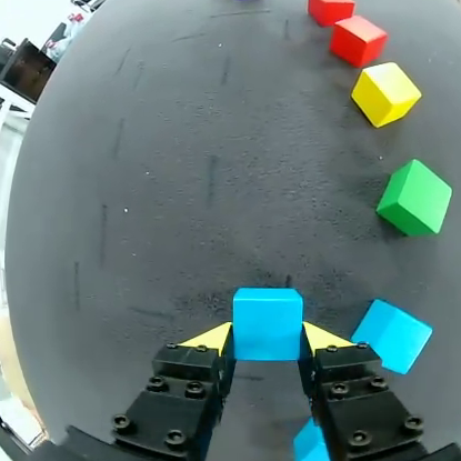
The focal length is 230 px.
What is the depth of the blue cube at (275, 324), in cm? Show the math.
True span ≈ 3.0 cm
Opposite edges: (233, 323), (301, 325)
Span in pixels = √((301 - 233)² + (325 - 323)²) = 68 px
Distance = focal length × true span / span in pixels = 230 × 3.0 / 68 = 10.1 cm
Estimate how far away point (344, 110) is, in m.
0.14
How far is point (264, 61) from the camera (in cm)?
14.2
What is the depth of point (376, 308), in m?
0.12
